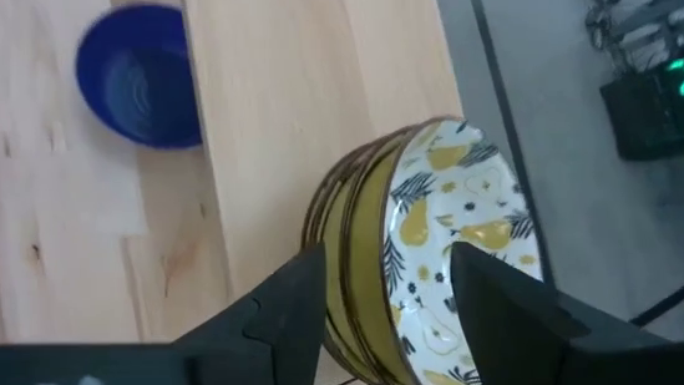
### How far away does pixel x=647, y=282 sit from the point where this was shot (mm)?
approx. 2005 mm

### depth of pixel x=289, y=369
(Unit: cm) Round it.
approx. 7 cm

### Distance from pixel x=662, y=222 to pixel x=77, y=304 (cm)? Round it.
approx. 271 cm

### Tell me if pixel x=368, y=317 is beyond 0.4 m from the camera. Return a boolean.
false

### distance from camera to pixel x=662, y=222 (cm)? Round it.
approx. 218 cm

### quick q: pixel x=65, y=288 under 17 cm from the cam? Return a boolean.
false

